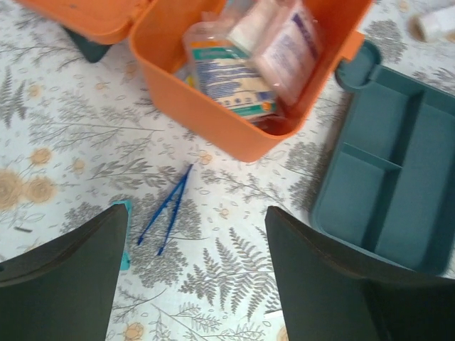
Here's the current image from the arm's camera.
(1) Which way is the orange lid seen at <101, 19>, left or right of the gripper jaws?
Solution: Pretty sure it's left.
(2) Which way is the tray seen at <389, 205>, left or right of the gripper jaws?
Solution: Pretty sure it's right.
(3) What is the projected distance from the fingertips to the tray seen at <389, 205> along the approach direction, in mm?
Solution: Close to 111 mm.
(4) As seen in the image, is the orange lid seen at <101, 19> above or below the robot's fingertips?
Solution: In the image, the orange lid seen at <101, 19> is above the robot's fingertips.
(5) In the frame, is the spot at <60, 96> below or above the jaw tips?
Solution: In the frame, the spot at <60, 96> is above the jaw tips.
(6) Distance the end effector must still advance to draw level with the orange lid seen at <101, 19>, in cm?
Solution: 19.8 cm ahead.
